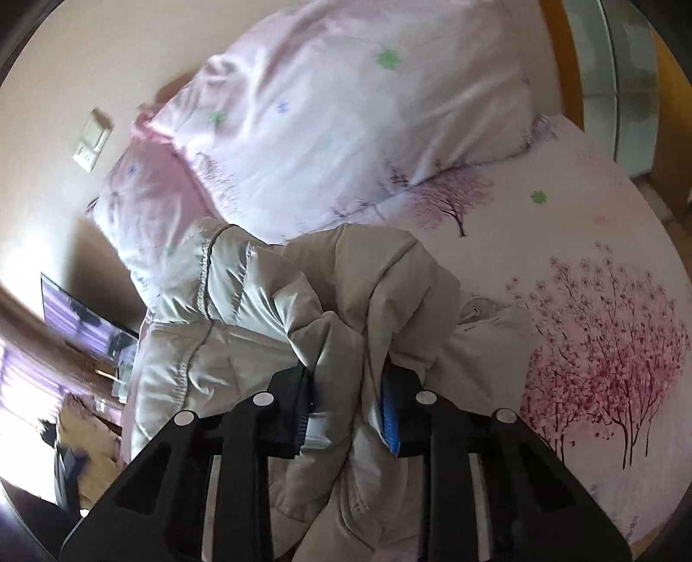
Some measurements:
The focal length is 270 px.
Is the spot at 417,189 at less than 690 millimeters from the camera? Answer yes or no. yes
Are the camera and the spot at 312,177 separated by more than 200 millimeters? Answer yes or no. yes
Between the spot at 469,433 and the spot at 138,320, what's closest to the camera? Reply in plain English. The nearer one is the spot at 469,433.
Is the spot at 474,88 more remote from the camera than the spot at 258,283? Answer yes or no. yes
